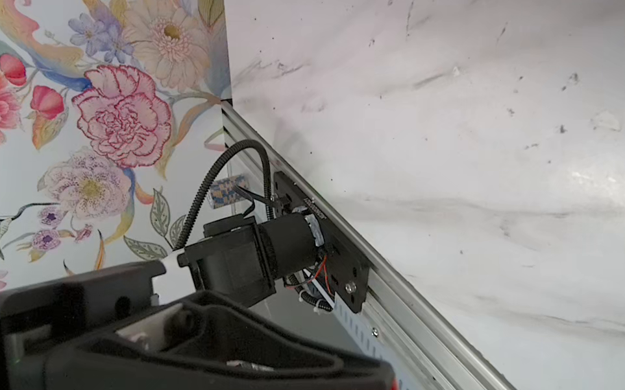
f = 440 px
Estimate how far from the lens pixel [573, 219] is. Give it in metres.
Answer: The depth is 0.226 m.
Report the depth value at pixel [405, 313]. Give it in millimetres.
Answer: About 387 mm.
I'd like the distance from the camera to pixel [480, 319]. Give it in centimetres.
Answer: It's about 30.3 cm away.
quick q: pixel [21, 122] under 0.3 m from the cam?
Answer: no
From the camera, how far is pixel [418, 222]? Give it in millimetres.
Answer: 340 mm.
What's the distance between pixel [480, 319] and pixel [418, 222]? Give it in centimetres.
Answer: Around 8.1 cm.
